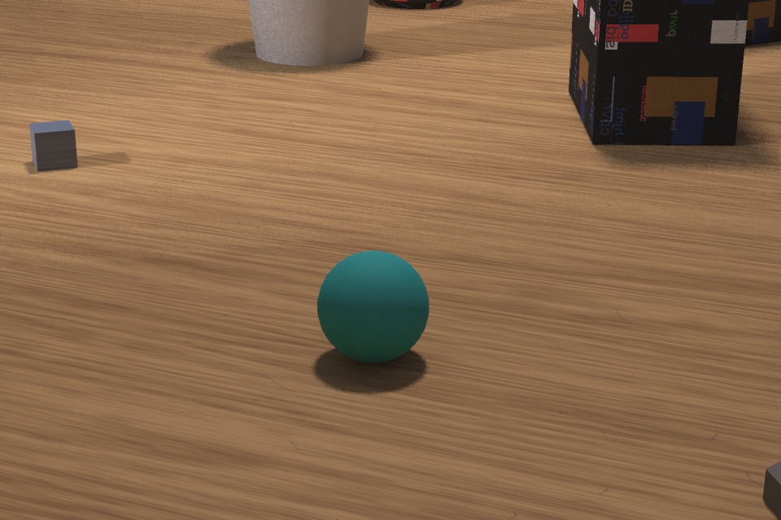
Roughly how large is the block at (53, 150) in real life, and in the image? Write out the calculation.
True span ≈ 2.0 cm
Edges: (51, 122), (55, 169)
Apparent span = sqrt((55 - 51)^2 + (169 - 122)^2) = 47 px
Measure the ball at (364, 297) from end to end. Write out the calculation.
True span ≈ 3.2 cm
Edges: (333, 267), (412, 345)
Apparent span = sqrt((412 - 333)^2 + (345 - 267)^2) = 111 px
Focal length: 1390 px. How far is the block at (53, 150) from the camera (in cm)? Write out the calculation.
Distance = focal length * true span / apparent span = 1390 * 2.0 / 47 = 59.1 cm
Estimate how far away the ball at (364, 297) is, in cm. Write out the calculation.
Distance = focal length * true span / apparent span = 1390 * 3.2 / 111 = 40.1 cm
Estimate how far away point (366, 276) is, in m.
0.39
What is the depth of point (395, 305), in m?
0.39
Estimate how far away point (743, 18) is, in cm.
60.4
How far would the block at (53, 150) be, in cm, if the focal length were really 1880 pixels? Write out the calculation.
Distance = focal length * true span / apparent span = 1880 * 2.0 / 47 = 80.0 cm
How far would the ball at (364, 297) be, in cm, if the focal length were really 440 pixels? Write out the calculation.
Distance = focal length * true span / apparent span = 440 * 3.2 / 111 = 12.7 cm
